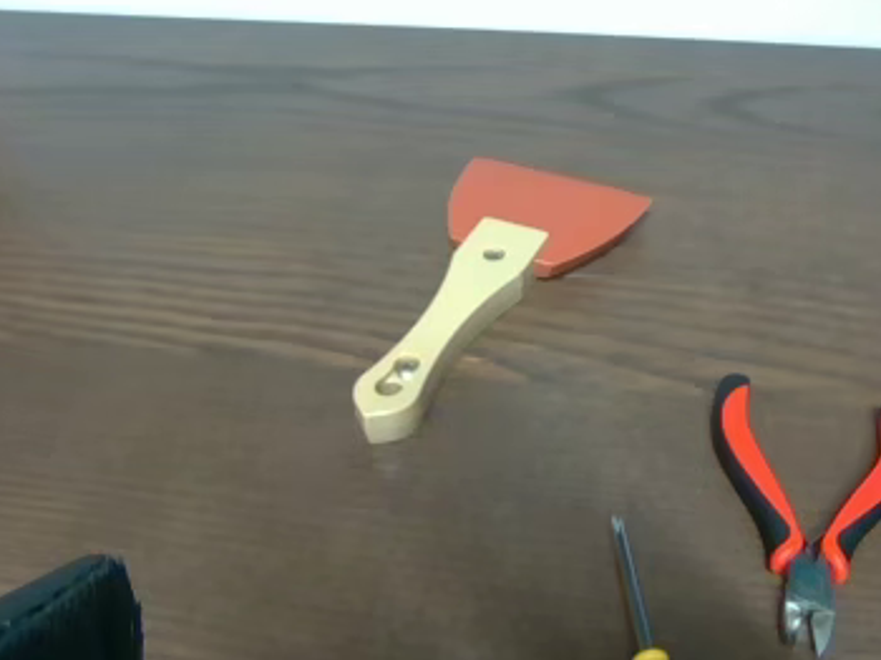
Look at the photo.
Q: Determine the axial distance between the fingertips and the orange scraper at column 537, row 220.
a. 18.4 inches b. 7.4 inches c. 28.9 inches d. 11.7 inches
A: d
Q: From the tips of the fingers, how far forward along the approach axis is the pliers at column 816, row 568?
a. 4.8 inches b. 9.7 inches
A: a
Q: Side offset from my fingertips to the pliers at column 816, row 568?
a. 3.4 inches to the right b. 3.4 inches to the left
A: a
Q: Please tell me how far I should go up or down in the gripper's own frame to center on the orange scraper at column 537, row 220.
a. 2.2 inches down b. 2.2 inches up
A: a
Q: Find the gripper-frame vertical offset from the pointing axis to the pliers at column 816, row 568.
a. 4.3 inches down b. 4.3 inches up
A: a
